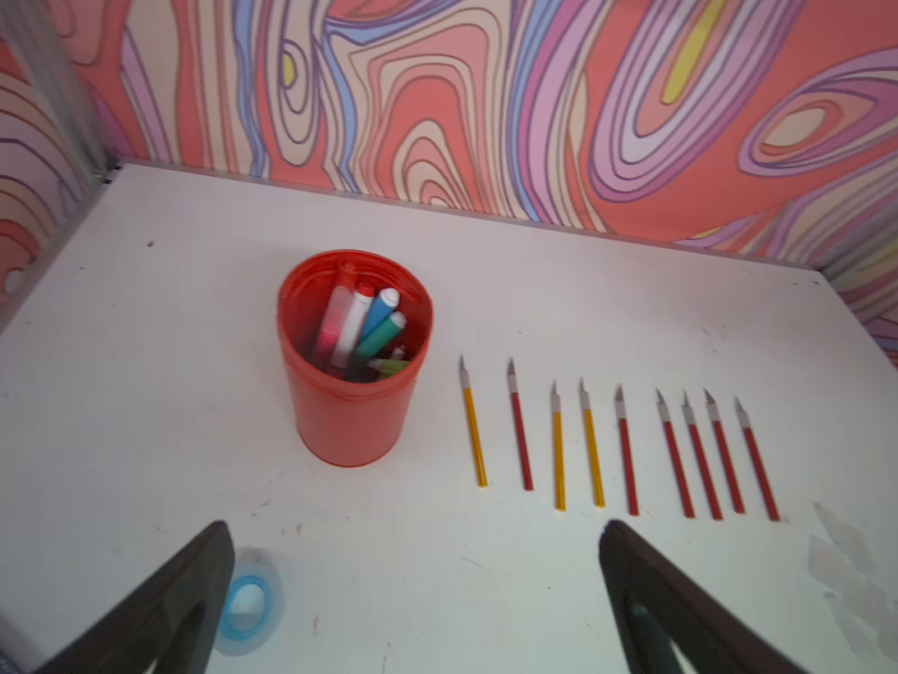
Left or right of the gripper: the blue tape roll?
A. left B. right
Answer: A
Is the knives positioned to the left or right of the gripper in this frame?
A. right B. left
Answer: A
